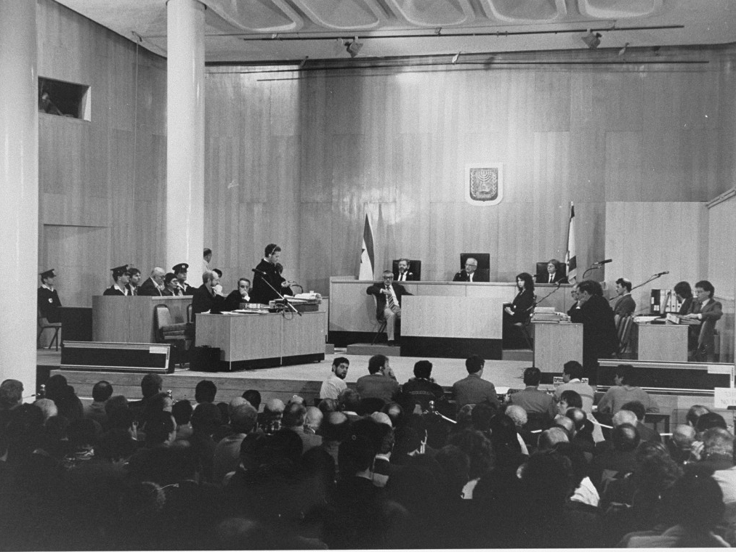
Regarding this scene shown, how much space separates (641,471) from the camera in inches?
151

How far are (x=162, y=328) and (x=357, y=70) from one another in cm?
698

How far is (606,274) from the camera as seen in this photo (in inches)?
491

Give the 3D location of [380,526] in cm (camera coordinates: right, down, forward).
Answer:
(6, 115, 378)

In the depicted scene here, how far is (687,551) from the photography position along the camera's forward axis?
362 centimetres

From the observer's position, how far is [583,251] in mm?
13281

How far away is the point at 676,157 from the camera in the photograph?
1318 centimetres

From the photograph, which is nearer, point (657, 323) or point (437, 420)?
point (437, 420)

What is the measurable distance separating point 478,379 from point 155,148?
9277mm

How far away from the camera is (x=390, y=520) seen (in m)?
3.74

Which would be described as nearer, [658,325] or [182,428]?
[182,428]

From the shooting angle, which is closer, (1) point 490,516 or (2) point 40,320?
(1) point 490,516

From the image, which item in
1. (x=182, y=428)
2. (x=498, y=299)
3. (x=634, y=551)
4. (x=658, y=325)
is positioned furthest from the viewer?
(x=498, y=299)

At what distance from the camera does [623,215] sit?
1241 centimetres

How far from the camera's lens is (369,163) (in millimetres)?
14281

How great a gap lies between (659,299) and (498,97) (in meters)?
4.42

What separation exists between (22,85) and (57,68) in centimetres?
493

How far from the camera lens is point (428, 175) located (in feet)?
46.2

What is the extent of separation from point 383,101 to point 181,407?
33.8ft

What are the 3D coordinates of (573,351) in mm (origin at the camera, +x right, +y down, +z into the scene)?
(2131, 779, 8558)

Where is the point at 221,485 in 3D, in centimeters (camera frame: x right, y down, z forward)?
(-71, 101, 400)

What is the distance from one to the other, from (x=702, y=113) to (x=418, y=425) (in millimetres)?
10370

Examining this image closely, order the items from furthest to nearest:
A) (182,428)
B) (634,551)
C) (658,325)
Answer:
1. (658,325)
2. (182,428)
3. (634,551)
